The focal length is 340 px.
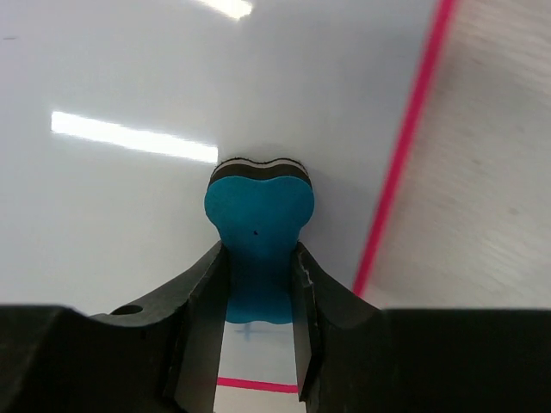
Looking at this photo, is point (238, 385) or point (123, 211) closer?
point (123, 211)

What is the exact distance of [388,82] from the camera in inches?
5.08

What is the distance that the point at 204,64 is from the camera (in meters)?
0.140

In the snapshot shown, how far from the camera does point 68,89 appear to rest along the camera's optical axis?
0.463 ft

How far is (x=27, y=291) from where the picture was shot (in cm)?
17.7

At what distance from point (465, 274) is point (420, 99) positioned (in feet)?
0.246

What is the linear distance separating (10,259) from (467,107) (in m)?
0.219

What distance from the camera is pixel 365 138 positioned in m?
0.140

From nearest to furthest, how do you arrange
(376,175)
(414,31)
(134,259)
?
(414,31) → (376,175) → (134,259)

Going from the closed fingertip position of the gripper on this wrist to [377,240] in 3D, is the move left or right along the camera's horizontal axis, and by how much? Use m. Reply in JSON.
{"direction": "right", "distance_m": 0.052}

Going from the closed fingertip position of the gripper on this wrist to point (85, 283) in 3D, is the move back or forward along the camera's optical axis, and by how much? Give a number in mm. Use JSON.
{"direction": "forward", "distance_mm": 27}

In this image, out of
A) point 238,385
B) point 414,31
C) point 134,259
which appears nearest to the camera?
point 414,31

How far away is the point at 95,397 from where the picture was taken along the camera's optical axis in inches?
1.62

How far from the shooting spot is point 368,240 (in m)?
0.155

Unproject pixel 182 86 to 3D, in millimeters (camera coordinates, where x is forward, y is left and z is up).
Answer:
(143, 40, 53)

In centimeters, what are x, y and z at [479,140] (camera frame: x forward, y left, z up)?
(12.3, -7.5, 2.6)

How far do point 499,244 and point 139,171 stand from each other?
0.156m

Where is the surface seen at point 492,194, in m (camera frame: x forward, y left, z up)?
(0.127, -0.083, 0.006)

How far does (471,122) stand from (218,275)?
0.105 meters

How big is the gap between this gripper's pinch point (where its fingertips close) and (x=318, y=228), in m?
0.032

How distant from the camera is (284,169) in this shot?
12.1 centimetres

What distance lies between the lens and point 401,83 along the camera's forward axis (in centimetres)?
12.7

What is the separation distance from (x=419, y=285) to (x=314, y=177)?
0.068 meters

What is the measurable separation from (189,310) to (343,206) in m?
0.096

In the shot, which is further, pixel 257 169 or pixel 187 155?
pixel 187 155

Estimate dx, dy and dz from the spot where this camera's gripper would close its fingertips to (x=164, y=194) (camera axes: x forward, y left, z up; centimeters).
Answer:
(1.0, 4.6, 2.5)

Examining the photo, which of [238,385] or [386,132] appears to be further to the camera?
[238,385]
